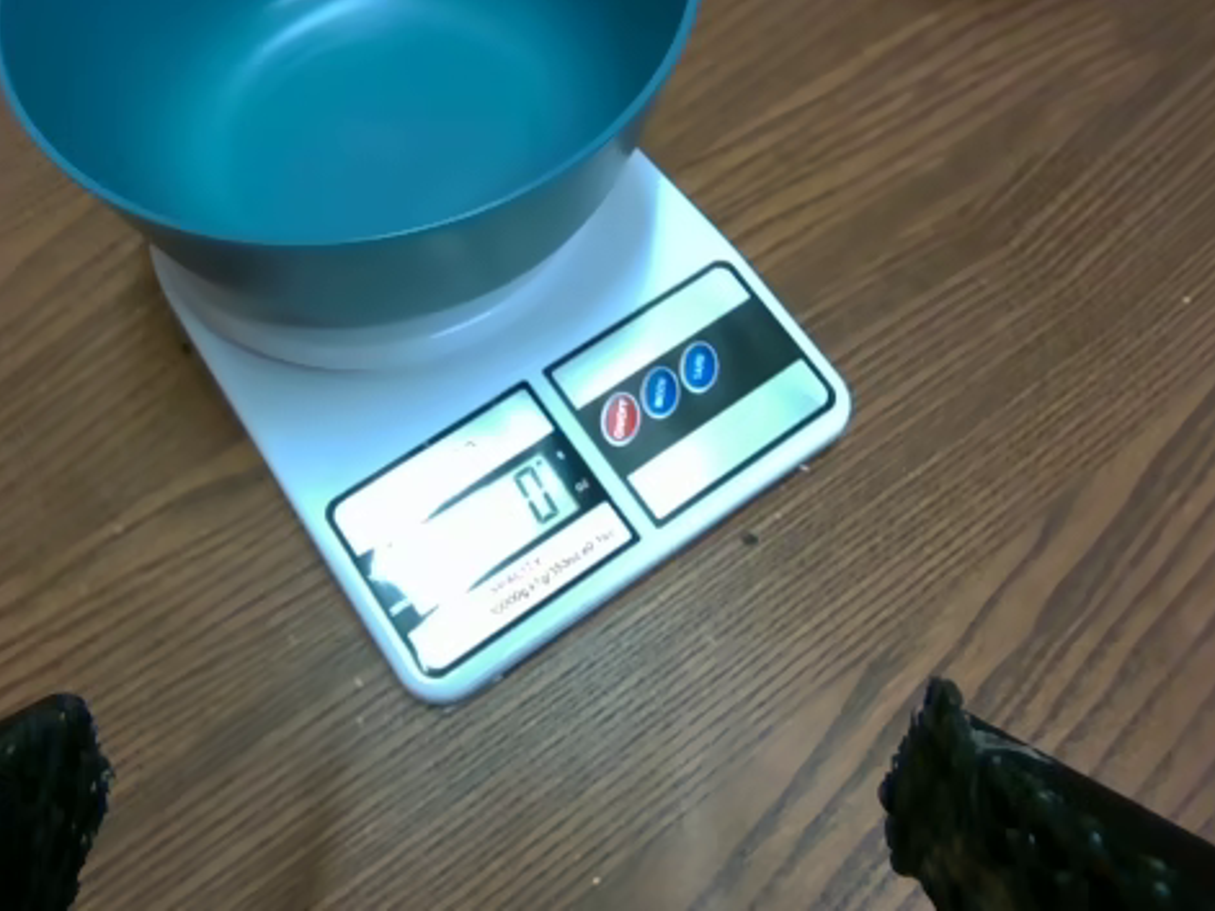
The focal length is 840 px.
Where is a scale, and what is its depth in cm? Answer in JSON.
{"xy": [519, 437], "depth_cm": 23.7}
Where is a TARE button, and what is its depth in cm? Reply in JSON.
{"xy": [697, 357], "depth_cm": 24.6}
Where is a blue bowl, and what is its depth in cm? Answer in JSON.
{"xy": [359, 138], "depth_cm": 26.0}
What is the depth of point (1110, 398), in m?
0.258
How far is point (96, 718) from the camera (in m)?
0.230
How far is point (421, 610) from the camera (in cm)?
22.2
